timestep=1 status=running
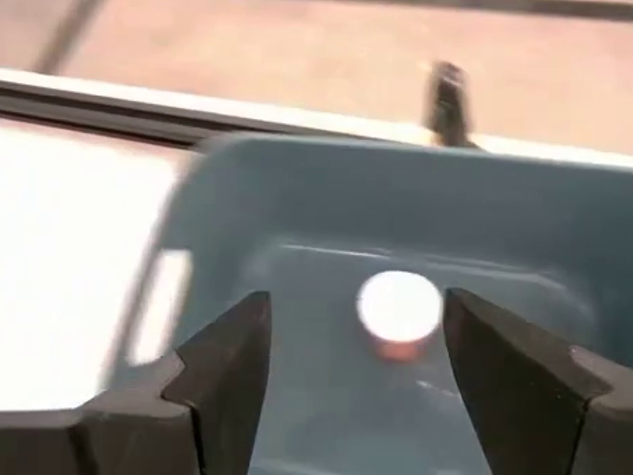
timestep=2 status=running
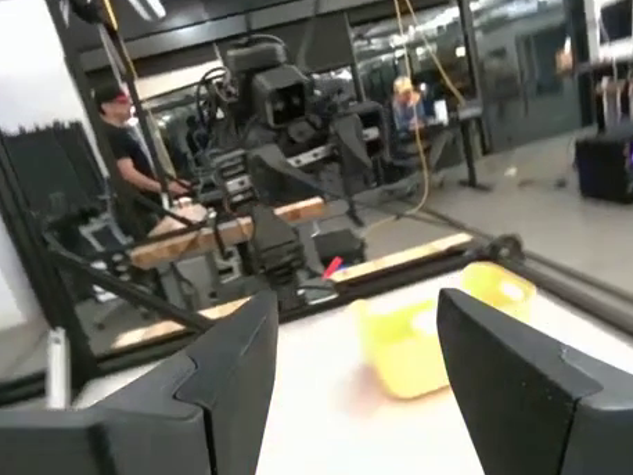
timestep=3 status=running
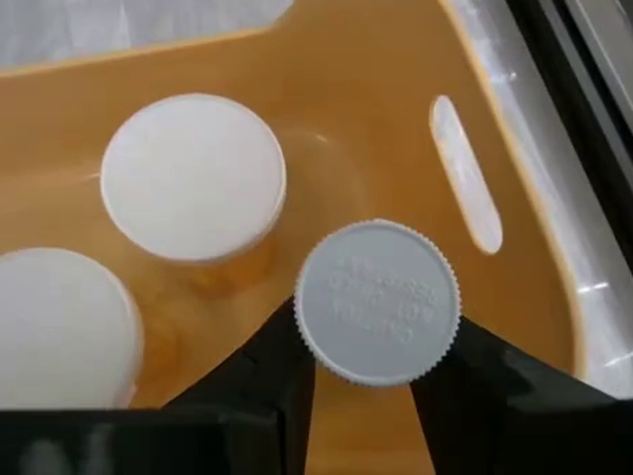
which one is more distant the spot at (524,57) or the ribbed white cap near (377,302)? The spot at (524,57).
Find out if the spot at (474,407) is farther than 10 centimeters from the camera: No.
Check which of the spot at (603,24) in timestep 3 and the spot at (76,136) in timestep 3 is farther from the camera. The spot at (603,24) in timestep 3.
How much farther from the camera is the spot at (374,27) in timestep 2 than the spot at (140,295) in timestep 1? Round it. 432 centimeters.
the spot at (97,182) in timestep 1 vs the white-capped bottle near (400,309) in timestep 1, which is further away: The spot at (97,182) in timestep 1.
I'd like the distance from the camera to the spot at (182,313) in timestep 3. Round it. Approx. 16 centimeters.
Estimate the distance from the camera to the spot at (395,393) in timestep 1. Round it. Approx. 21 centimeters.
